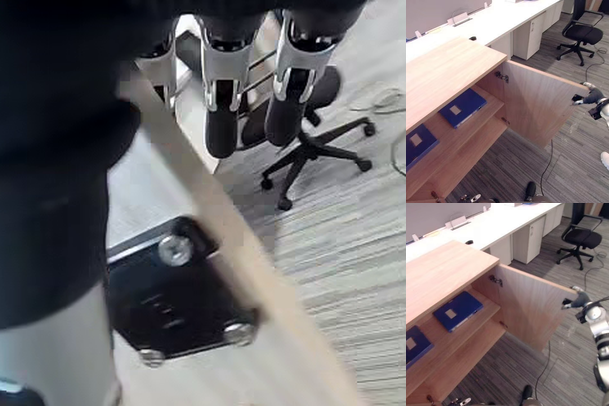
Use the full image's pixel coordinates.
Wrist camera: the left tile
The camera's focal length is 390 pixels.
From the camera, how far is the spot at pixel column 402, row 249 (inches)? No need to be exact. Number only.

45

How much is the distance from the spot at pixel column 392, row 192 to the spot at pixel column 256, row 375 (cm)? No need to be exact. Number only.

140

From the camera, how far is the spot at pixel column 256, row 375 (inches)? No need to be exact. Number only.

5

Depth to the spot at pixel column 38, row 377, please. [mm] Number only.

60

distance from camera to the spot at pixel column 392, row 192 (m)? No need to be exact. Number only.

1.38

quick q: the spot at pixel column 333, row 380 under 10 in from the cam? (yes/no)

Yes

